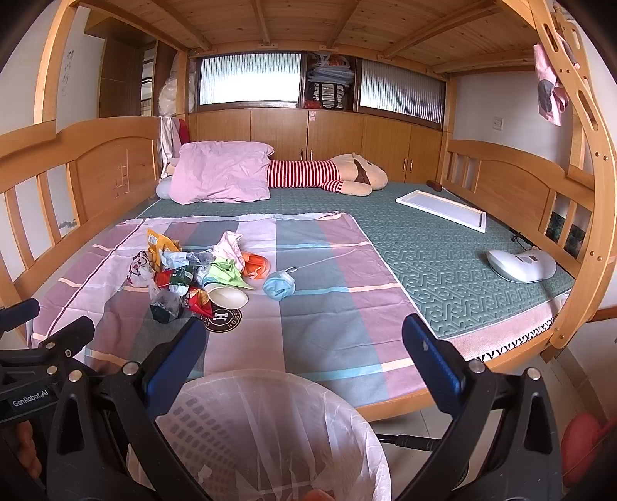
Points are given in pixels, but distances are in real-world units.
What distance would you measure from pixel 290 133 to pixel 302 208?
765 mm

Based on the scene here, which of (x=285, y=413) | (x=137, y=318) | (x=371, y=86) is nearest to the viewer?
(x=285, y=413)

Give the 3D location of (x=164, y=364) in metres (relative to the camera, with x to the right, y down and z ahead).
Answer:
(-0.052, 0.042, 0.069)

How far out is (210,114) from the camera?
1322mm

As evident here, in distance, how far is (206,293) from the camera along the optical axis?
43.5 cm

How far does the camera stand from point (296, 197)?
1.105 m

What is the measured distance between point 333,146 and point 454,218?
0.926m

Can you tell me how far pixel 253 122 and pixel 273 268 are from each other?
1.230m

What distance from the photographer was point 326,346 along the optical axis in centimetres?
37.6

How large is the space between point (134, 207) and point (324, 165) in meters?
1.014

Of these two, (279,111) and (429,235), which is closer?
(429,235)

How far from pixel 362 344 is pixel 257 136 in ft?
4.772

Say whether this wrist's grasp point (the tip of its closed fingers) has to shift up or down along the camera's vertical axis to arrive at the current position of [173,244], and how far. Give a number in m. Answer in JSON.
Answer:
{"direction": "up", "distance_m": 0.049}

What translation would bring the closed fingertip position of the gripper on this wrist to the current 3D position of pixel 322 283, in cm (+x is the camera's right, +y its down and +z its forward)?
(3.6, 3.8, 39.9)

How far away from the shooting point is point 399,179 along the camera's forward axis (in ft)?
5.372

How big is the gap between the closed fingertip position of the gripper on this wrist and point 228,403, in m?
0.233

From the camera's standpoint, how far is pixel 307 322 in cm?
42.3

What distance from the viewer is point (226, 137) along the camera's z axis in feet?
4.611

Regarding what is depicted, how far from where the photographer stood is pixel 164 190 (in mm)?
1023

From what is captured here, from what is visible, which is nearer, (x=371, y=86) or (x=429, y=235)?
(x=429, y=235)

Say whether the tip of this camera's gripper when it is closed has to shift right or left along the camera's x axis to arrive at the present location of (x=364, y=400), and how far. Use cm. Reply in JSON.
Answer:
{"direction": "right", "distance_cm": 8.7}

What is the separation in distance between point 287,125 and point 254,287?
4.203 feet

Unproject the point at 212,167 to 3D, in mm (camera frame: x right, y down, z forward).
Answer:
(-453, -401, 1042)

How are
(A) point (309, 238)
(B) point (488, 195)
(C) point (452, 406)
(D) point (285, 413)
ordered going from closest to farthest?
(C) point (452, 406), (D) point (285, 413), (A) point (309, 238), (B) point (488, 195)

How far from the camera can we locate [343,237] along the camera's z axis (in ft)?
2.415

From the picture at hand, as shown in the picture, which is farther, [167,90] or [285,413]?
[167,90]

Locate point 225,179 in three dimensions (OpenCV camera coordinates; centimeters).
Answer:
(-36.7, -32.9, 101.6)
